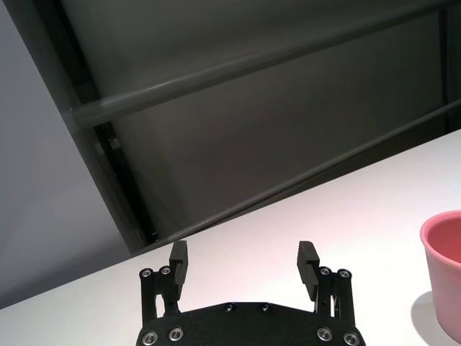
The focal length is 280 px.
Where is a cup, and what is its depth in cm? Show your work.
Pixel: (441, 232)
Edge pixels: (440, 214), (440, 326)
Apparent span = 326 - 214 = 112 px
True span ≈ 8.9 cm
Depth = focal length × true span / apparent span = 280 × 8.9 / 112 = 22.2 cm
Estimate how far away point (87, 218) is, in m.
0.462
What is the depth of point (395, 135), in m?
0.939
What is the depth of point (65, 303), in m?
0.393
